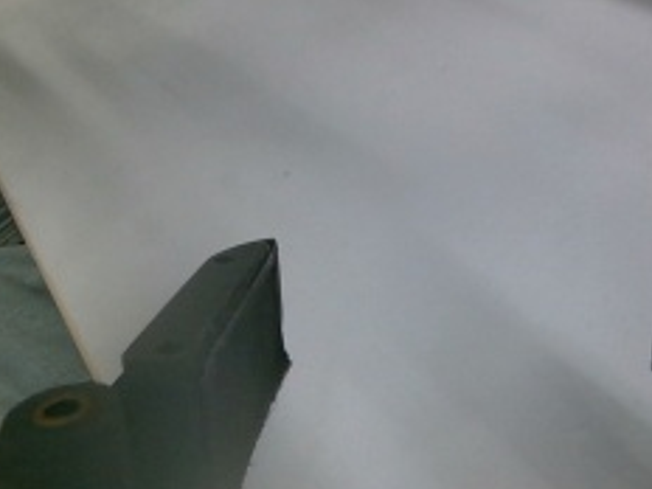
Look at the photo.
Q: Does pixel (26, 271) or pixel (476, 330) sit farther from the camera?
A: pixel (26, 271)
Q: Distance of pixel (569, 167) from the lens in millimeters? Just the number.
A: 163
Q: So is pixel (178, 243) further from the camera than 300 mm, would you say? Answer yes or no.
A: no
